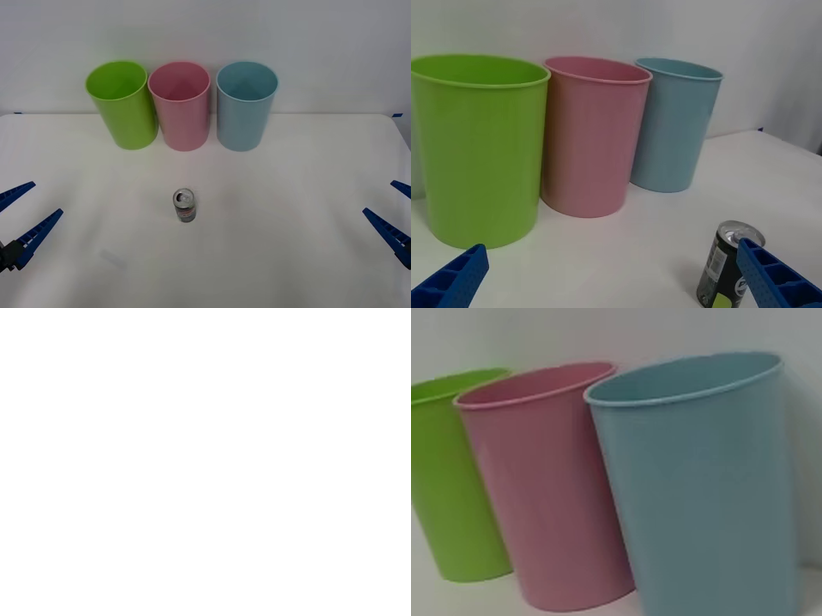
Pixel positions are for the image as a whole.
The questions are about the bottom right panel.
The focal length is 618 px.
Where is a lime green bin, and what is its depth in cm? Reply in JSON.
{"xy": [444, 469], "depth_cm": 67.7}
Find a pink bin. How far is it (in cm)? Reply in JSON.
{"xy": [551, 484], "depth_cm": 56.9}
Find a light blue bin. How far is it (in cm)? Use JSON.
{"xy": [702, 499], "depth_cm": 46.0}
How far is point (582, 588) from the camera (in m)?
0.618
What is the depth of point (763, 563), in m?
0.495
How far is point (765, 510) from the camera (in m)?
0.478
